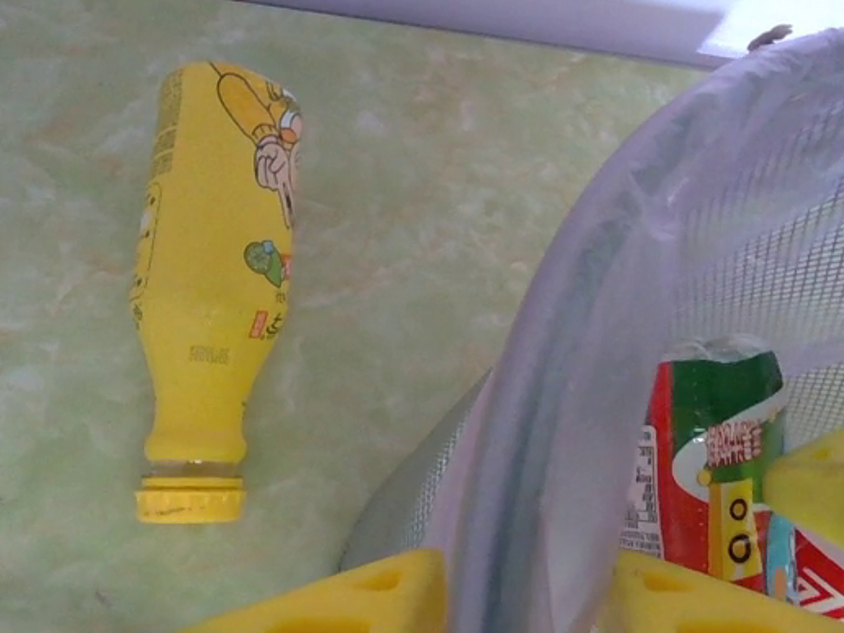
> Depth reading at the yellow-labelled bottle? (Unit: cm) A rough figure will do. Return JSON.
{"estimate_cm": 28}
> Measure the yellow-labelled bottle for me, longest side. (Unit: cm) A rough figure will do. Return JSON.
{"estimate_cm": 21}
